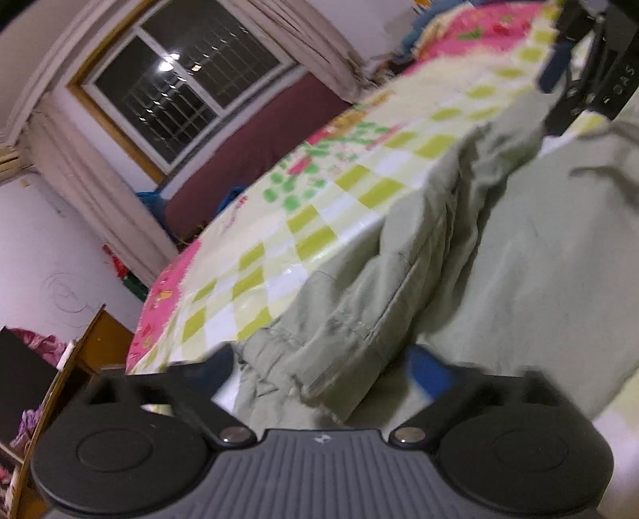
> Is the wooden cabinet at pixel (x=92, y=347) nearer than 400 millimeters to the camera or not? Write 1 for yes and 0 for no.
0
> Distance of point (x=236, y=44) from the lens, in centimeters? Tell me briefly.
Point (x=236, y=44) lies at roughly 165.8 centimeters from the camera.
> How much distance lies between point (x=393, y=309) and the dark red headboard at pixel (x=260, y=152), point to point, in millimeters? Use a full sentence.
The segment joining point (x=393, y=309) and the dark red headboard at pixel (x=260, y=152) has a length of 1886 millimeters.
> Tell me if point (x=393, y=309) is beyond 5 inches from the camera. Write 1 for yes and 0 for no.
1
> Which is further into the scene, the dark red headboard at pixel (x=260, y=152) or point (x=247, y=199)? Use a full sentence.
Between the dark red headboard at pixel (x=260, y=152) and point (x=247, y=199), the more distant from the lens is the dark red headboard at pixel (x=260, y=152).
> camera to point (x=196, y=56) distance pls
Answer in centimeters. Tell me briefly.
Point (x=196, y=56) appears at a camera distance of 162.1 centimeters.
